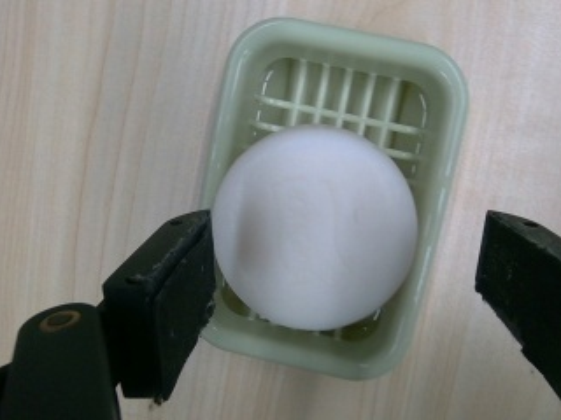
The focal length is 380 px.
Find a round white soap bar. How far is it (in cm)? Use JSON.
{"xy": [314, 214], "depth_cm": 11.4}
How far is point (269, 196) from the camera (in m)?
0.114
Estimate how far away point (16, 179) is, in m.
0.177
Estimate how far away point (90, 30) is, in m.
0.167
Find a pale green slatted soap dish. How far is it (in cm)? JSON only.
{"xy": [314, 74], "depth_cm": 14.6}
